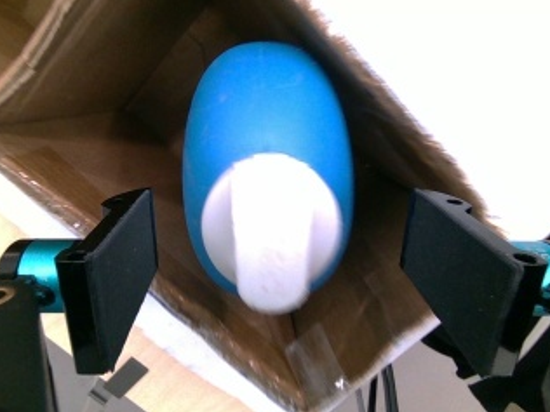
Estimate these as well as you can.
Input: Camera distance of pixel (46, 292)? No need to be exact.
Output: About 7 centimetres.
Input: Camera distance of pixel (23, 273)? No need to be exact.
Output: About 7 centimetres.
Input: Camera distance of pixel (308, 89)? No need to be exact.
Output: About 11 centimetres.
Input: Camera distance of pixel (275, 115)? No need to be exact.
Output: About 10 centimetres.
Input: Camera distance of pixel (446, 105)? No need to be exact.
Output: About 28 centimetres.
